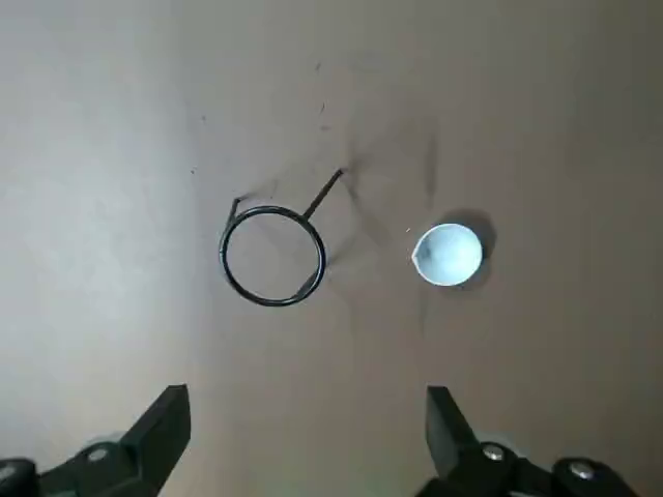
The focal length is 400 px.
A string stretched from the surface at 184,474 to the surface at 161,442 would measure 0.539 m.
Measured in 3D, the distance from the surface at 16,82 to the surface at 2,256 is 0.197 m.
From the viewpoint of this photo, the surface at 23,156 is 0.416 m away.
A string stretched from the surface at 464,82 to the surface at 23,156 would measure 0.451 m.
The surface at 464,82 is at a depth of 0.366 m.
The estimated depth of the surface at 338,480 from the camera is 0.547 m.
